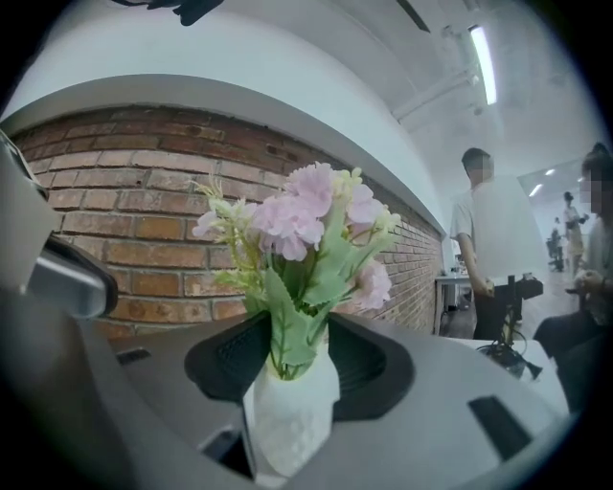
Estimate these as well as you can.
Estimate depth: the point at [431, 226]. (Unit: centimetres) 144
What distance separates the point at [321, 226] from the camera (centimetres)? 8
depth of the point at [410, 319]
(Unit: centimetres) 78
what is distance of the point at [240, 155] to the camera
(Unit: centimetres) 35
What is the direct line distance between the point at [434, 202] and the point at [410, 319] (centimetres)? 137
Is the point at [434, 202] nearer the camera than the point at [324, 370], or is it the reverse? point at [324, 370]
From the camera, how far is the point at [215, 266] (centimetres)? 29
